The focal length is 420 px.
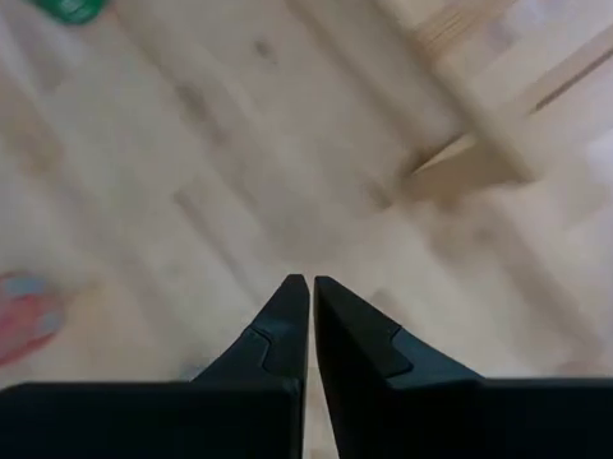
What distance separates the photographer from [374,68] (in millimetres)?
317

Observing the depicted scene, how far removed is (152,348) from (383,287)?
18.8 cm

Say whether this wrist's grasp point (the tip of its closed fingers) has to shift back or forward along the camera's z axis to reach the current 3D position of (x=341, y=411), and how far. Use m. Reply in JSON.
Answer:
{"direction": "back", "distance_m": 0.029}

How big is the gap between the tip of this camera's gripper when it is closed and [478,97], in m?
0.097

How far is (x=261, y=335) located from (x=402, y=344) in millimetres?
24

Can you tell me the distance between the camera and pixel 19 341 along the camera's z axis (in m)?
0.268

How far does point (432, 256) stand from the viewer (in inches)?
12.62

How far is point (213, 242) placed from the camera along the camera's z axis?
1.052 feet

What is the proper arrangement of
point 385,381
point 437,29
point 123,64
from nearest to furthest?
point 385,381 < point 437,29 < point 123,64

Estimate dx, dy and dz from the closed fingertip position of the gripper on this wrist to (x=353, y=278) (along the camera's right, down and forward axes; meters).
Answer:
(0.032, 0.020, 0.211)

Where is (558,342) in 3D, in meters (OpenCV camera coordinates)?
(0.187, 0.084, 0.321)

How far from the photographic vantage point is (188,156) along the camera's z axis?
1.045 feet

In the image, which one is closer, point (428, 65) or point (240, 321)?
point (428, 65)

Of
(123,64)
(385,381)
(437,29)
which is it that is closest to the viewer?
(385,381)

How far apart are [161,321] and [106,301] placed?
4.8 cm

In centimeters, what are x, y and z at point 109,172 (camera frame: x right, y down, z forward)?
(-15.7, -4.5, 31.9)

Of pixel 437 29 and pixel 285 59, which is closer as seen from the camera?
pixel 437 29

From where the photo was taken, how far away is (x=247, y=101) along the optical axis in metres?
0.318

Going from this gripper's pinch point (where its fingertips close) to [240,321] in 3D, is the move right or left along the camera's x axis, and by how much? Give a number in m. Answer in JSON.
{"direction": "left", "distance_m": 0.055}

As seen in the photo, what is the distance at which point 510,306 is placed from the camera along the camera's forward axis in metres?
0.321

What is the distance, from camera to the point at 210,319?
322 millimetres

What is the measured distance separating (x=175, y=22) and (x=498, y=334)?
0.345m

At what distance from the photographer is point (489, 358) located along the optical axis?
1.056 ft

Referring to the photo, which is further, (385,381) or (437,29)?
(437,29)

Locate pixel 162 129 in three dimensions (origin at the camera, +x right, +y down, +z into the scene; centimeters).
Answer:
(-11.3, -7.9, 31.8)

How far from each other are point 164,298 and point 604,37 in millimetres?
302
